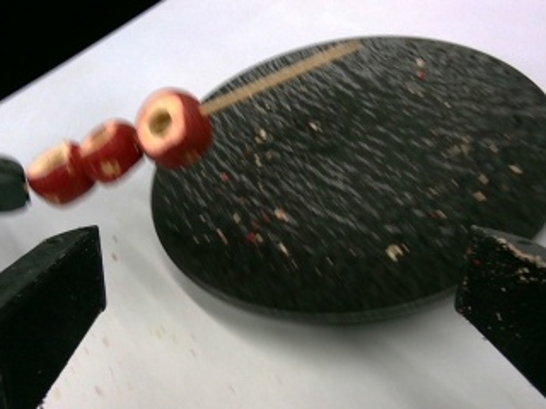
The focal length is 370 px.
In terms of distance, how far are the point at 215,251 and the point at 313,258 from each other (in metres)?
0.048

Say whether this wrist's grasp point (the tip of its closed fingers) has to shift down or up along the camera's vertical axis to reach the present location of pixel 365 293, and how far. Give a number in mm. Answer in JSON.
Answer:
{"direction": "down", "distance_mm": 29}

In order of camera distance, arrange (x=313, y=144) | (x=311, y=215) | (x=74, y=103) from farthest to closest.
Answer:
1. (x=74, y=103)
2. (x=313, y=144)
3. (x=311, y=215)

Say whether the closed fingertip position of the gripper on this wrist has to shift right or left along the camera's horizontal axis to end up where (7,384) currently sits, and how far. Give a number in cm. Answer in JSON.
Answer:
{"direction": "left", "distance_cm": 3.8}

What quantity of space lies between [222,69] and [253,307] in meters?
0.249

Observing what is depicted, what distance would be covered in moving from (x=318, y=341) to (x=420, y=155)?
0.107m

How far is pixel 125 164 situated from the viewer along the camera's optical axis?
0.150 meters

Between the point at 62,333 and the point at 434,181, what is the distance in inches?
6.66

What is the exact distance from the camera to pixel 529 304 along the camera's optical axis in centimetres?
7.4

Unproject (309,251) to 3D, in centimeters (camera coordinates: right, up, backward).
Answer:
(1.7, -2.2, -17.6)

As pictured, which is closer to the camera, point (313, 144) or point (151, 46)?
point (313, 144)

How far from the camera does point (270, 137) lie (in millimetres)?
238

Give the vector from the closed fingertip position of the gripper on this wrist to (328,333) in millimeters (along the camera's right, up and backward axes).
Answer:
(23, -49, -50)

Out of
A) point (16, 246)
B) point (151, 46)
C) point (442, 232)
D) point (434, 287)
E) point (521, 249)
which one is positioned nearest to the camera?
point (521, 249)

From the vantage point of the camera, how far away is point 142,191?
254 mm

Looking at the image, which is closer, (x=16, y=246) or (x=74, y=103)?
(x=16, y=246)

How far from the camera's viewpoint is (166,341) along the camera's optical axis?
0.581 ft

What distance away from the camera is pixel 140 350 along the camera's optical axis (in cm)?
17.7

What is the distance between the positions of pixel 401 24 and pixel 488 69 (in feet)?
0.387

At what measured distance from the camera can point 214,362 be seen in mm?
165

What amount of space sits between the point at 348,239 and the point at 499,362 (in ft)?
0.235

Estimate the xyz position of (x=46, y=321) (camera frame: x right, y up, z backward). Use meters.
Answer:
(-0.038, -0.020, -0.059)

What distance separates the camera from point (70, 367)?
7.08 inches

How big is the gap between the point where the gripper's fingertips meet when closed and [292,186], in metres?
0.097

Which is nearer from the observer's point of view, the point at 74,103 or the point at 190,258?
the point at 190,258

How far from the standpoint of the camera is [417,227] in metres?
0.169

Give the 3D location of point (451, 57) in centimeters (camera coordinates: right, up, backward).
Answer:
(10.4, 8.7, -22.5)
